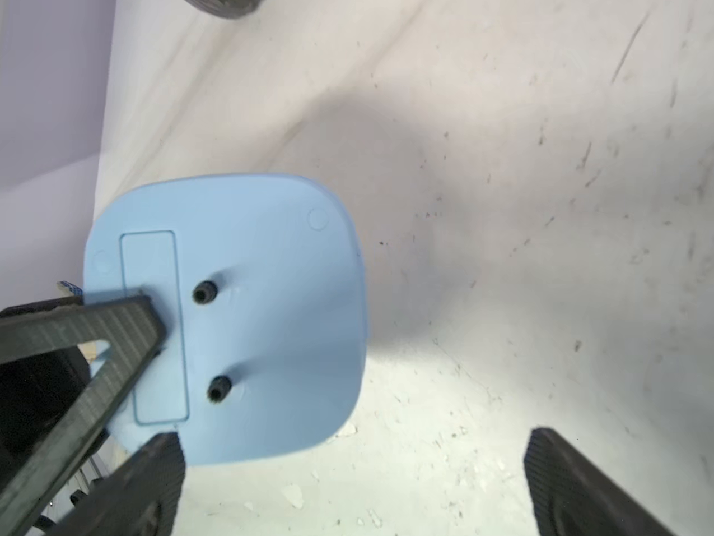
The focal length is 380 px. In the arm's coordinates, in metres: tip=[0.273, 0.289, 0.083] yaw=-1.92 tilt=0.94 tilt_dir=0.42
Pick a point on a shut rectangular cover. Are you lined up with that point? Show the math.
Shut rectangular cover: pixel (162, 384)
Where the gripper would land, going straight down: (472, 401)
Offset right in the image ≈ -0.060 m
Offset up in the image ≈ 0.009 m
Image right, in the arm's axes = (cos(yaw), sin(yaw)) = (cos(-1.92), sin(-1.92)) = (-0.342, -0.940)
Image up, in the arm's axes = (-sin(yaw), cos(yaw)) = (0.940, -0.342)
Move = offset right × image right + offset up × image up = -0.060 × (-0.342, -0.940) + 0.009 × (0.940, -0.342) = (0.029, 0.053) m
Target = tip + move = (0.273, 0.289) + (0.029, 0.053) = (0.302, 0.342) m
Length of the move = √(0.029² + 0.053²) = 0.060 m
Lined up (within 0.02 m)? 0.060 ≥ 0.02, so no
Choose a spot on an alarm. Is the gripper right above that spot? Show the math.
Alarm: pixel (260, 315)
Where the gripper would land, going straight down: (472, 401)
Offset right in the image ≈ -0.034 m
Offset up in the image ≈ 0.030 m
Image right, in the arm's axes = (cos(yaw), sin(yaw)) = (cos(-1.92), sin(-1.92)) = (-0.342, -0.940)
Image up, in the arm's axes = (-sin(yaw), cos(yaw)) = (0.940, -0.342)
Move = offset right × image right + offset up × image up = -0.034 × (-0.342, -0.940) + 0.030 × (0.940, -0.342) = (0.040, 0.022) m
Target = tip + move = (0.273, 0.289) + (0.040, 0.022) = (0.313, 0.311) m
Length of the move = √(0.040² + 0.022²) = 0.046 m
Lined up (within 0.02 m)? 0.046 ≥ 0.02, so no
